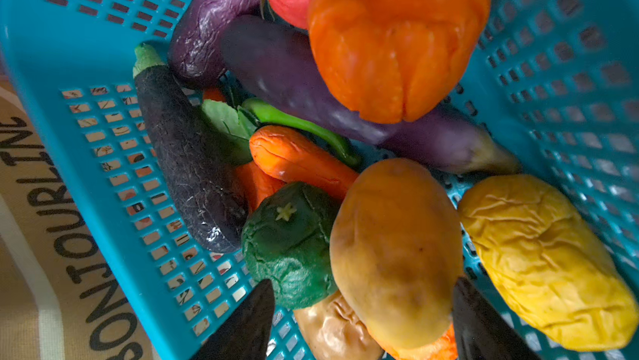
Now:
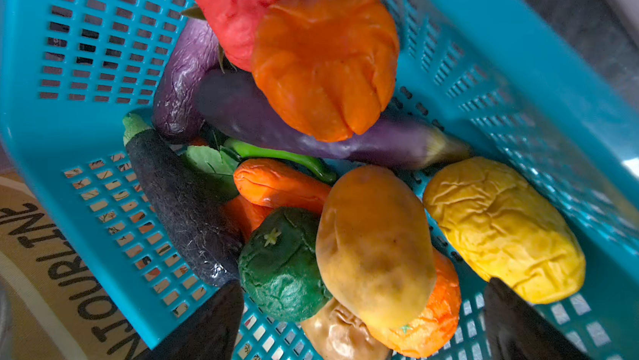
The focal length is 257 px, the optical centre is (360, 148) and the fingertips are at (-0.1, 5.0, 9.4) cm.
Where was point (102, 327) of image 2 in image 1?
[78, 268]
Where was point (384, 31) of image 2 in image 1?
[480, 3]
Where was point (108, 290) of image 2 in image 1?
[93, 232]
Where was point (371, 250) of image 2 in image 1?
[392, 253]
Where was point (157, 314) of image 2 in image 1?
[143, 268]
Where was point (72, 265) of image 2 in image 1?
[55, 194]
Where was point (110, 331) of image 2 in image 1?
[86, 273]
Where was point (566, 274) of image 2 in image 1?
[618, 328]
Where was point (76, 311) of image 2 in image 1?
[52, 245]
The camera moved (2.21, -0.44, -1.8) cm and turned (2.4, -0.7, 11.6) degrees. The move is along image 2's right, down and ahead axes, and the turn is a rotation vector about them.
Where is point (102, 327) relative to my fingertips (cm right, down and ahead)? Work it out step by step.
In image 1: (78, 268)
Lens distortion: small
With the camera's turn undone = (78, 268) rotated by (-2.4, 0.7, -11.6) degrees = (109, 335)
Parallax in y = 335 - 327 = 8 px, too small to triangulate
Depth ~ 18.7 cm
Right of the camera ~ -18.8 cm
Down from the camera ~ 12.3 cm
Offset = (right, down, depth) - fingertips = (-18.8, 12.3, 18.7) - (-0.1, 5.0, 9.4) = (-18.7, 7.3, 9.3) cm
Would closing now pinch that exact spot? no
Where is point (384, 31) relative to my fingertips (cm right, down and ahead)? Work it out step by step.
In image 1: (480, 3)
Lens distortion: small
With the camera's turn undone = (480, 3) rotated by (-2.4, 0.7, -11.6) degrees = (451, -5)
Parallax in x = 451 - 384 = 67 px
Pixels from centre = 451 - 360 = 91 px
Depth = (focal length * move right - pixels from centre * move ahead) / parallax = (257 * 2.21 - 91 * (-1.8)) / 67 = (567.97 - (-163.8)) / 67 = 731.77 / 67 = 10.9 cm
Right of the camera ~ 1.0 cm
Down from the camera ~ -4.6 cm
Offset = (right, down, depth) - fingertips = (1.0, -4.6, 10.9) - (-0.1, 5.0, 9.4) = (1.1, -9.6, 1.5) cm
Would closing now pinch that exact spot? no
